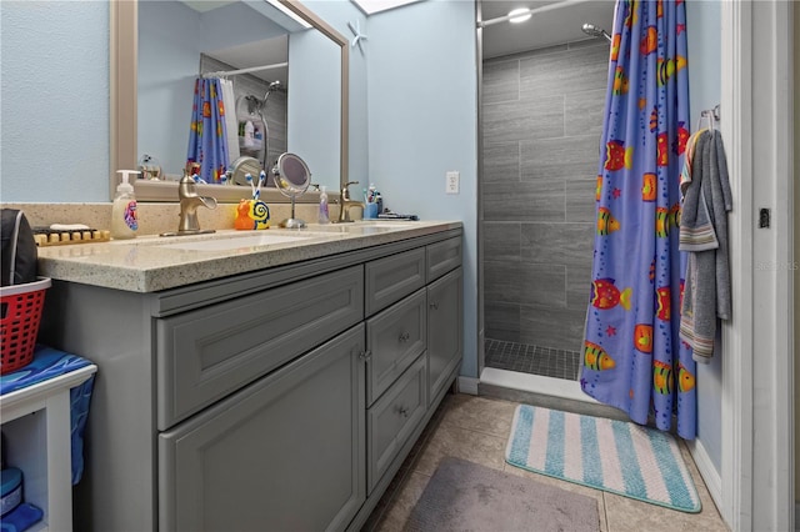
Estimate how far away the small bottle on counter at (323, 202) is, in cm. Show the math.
Edges: (321, 185), (324, 223)
Real size ≈ 17.8 cm
Apparent size = √((324 − 321)² + (223 − 185)²) = 38 px
Focal length ≈ 420 px
Distance from the camera = focal length × real size / apparent size = 420 × 17.8 / 38 = 196.7 cm
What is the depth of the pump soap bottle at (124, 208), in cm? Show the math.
Edges: (124, 169), (124, 239)
Real size ≈ 18.3 cm
Apparent size = 239 − 169 = 70 px
Distance from the camera = focal length × real size / apparent size = 420 × 18.3 / 70 = 109.8 cm
